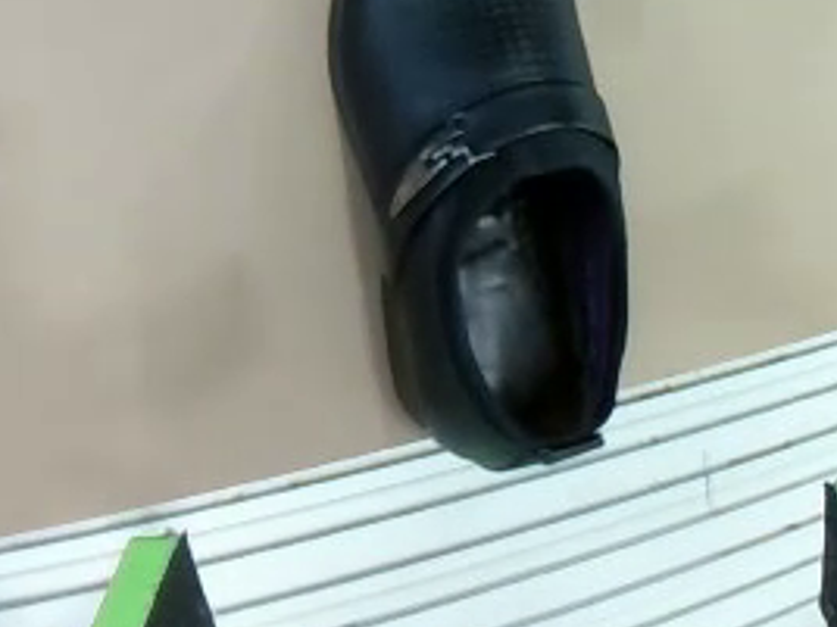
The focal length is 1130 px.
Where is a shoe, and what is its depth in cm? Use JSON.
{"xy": [479, 170], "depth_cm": 39.4}
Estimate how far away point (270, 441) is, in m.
0.448
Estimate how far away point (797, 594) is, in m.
0.748
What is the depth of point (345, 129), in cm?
45.5
